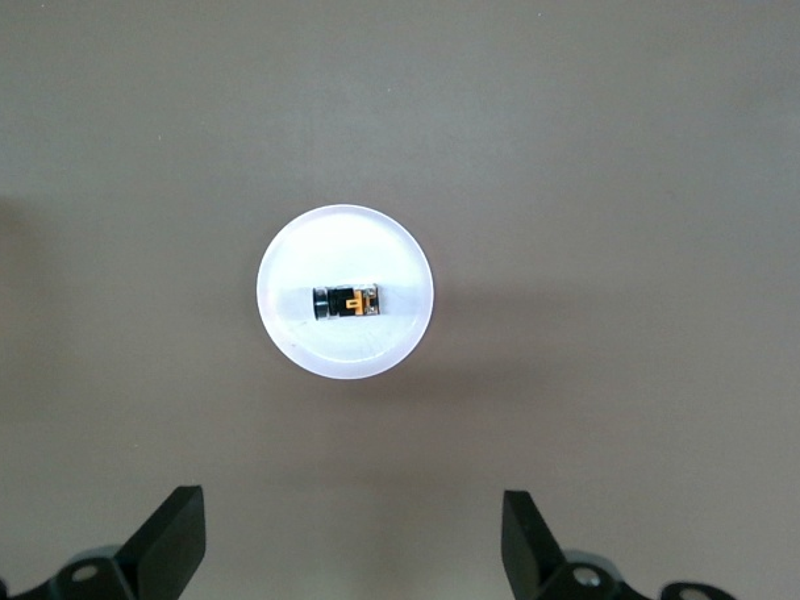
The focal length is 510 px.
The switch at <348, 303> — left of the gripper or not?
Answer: yes
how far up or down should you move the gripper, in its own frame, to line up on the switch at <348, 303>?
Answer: up 1.3 inches
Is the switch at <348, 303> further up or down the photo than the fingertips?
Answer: up
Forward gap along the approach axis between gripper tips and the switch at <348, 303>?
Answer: about 14.0 inches
